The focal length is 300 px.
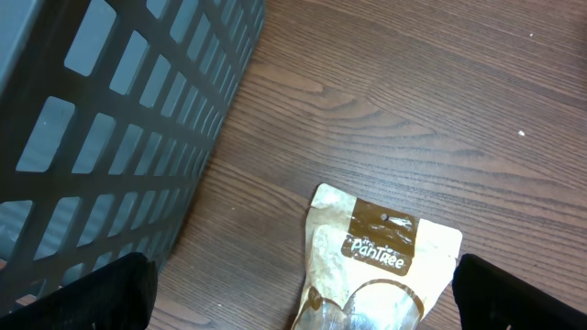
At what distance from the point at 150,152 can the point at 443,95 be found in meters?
0.303

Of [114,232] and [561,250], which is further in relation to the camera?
[561,250]

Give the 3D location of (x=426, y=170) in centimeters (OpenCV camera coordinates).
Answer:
(14.4, 0.5, 32.4)

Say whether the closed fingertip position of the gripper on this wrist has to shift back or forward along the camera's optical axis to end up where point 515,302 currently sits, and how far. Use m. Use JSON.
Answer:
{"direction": "back", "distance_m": 0.029}

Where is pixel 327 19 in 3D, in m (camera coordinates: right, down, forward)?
(0.038, -0.169, 0.342)

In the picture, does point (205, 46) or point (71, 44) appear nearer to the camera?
point (71, 44)

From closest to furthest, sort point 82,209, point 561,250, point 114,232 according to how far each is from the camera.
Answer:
point 82,209
point 114,232
point 561,250

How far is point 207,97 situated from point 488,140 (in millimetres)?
296

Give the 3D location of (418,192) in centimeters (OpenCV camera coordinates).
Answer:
(13.4, 2.9, 32.2)

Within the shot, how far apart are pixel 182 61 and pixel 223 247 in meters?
0.217

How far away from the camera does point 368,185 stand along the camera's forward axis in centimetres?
32.5

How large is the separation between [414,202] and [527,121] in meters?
0.155

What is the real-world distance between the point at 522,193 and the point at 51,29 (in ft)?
1.306

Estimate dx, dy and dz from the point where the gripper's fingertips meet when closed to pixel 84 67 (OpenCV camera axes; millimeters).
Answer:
(-73, -68, 8)

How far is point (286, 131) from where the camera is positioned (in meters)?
0.333

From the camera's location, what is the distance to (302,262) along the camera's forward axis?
322mm

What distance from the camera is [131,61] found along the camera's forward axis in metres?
0.126

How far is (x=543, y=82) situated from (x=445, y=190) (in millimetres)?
164

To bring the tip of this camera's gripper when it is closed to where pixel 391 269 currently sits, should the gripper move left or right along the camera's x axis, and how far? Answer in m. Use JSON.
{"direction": "right", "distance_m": 0.099}

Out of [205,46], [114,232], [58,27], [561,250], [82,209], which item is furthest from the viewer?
[561,250]

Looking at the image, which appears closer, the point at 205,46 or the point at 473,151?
the point at 205,46

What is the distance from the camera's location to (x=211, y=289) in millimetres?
323

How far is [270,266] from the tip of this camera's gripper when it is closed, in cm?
24.1

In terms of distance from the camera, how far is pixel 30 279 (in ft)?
0.384

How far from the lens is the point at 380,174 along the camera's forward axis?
1.068ft

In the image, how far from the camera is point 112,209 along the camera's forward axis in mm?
155

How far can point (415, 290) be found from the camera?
11.84 inches
